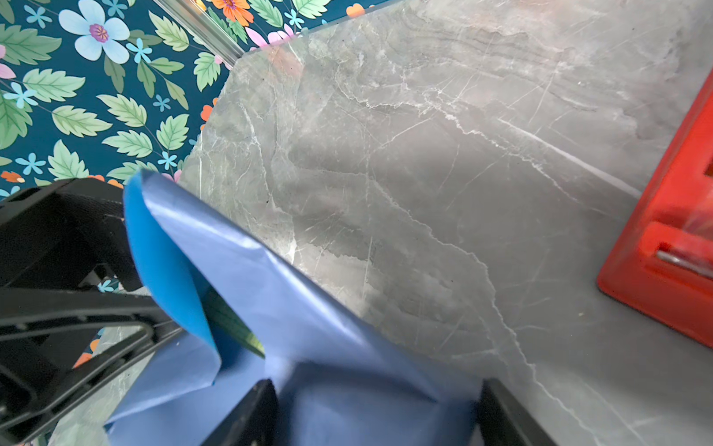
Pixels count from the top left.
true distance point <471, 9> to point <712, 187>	26.7 cm
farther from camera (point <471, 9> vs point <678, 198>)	Point <471, 9>
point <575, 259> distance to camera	16.9 cm
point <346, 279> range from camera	26.5 cm
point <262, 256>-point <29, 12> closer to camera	Point <262, 256>
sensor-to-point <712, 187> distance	10.7 cm
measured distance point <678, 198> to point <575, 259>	6.3 cm
